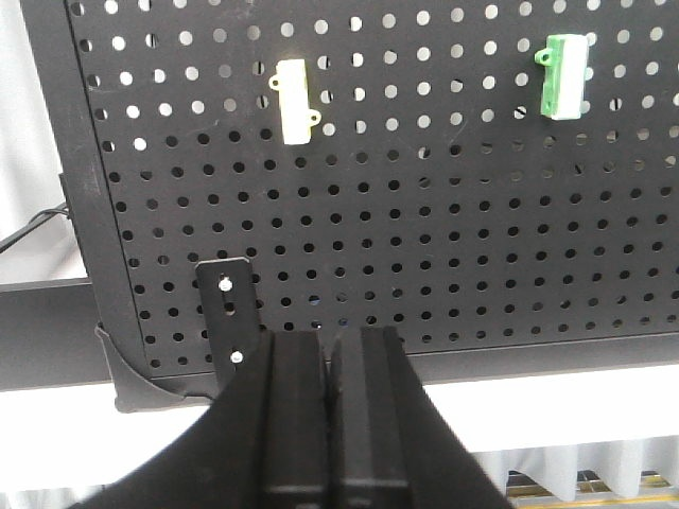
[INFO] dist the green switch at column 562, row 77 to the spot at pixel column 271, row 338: 20.3 cm
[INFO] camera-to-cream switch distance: 24.2 cm
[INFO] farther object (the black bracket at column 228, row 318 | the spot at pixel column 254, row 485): The black bracket at column 228, row 318
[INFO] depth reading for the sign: Not visible
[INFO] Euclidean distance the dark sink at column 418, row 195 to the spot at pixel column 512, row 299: Not in this picture
